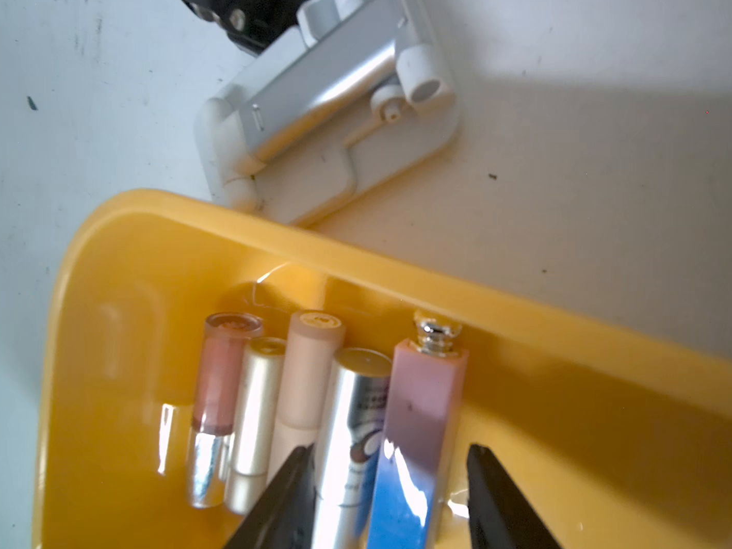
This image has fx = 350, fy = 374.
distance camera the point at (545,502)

0.106 metres

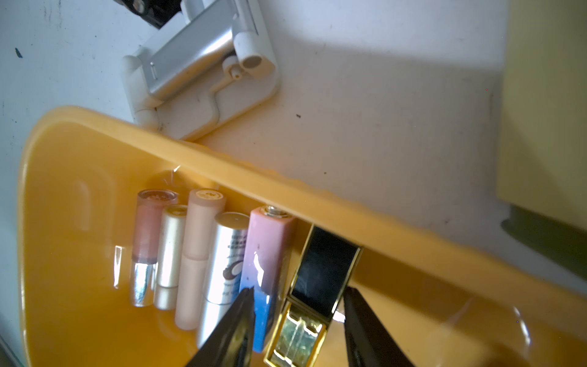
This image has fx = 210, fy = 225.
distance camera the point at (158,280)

0.136 metres

